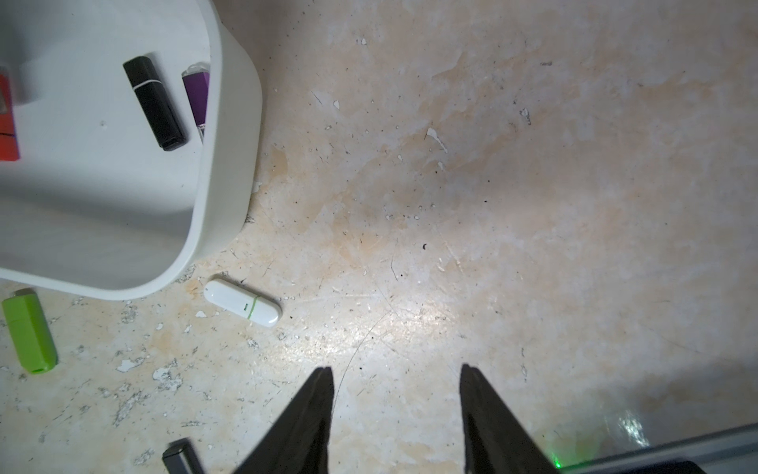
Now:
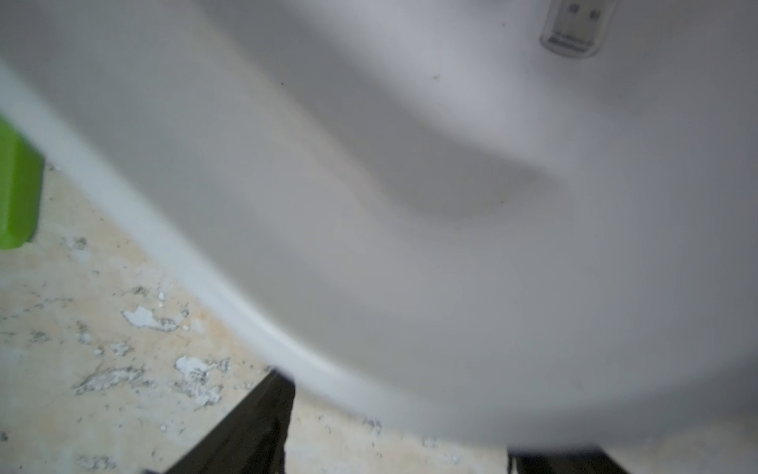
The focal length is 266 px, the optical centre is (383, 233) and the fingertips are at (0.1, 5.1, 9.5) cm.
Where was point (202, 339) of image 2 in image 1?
[158, 357]
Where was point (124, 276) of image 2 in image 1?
[108, 351]
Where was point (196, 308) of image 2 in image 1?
[147, 344]
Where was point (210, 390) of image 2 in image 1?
[175, 379]
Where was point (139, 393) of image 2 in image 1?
[145, 404]
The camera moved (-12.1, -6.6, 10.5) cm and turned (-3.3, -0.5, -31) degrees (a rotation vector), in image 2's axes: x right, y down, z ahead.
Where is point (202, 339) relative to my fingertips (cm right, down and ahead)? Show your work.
Same point in image 1: (158, 357)
Lens distortion: small
Without the rotation = (158, 357) rotated by (3.3, 0.5, 31) degrees = (137, 210)
Parallax in y = 210 - 339 = -129 px
Pixels from centre = 210 - 233 = -23 px
Depth = (focal length * move down - pixels from centre * move ahead) / parallax = (266 * (-6.6) - (-23) * 10.5) / (-129) = (-1755.6 - (-241.5)) / (-129) = -1514.1 / (-129) = 11.7 cm
Right of the camera ~ -8.0 cm
Down from the camera ~ 4.4 cm
Offset = (right, down, depth) - fingertips = (-8.0, 4.4, 11.7) - (0.1, 5.1, 9.5) = (-8.1, -0.7, 2.2) cm
Would closing now pinch that exact spot? no
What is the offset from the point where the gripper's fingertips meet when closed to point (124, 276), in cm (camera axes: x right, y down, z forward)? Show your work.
Same point in image 1: (108, 351)
Lens distortion: small, but non-square pixels can throw off triangulation
Depth by eye ~ 10.9 cm
Right of the camera = (x - centre x) * depth / focal length = (124 - 383) * 10.9 / 266 = -10.6 cm
Down from the camera = (y - centre y) * depth / focal length = (276 - 233) * 10.9 / 266 = 1.8 cm
Offset = (right, down, depth) - fingertips = (-10.6, 1.8, 10.9) - (0.1, 5.1, 9.5) = (-10.7, -3.3, 1.4) cm
Would closing now pinch that exact spot? no
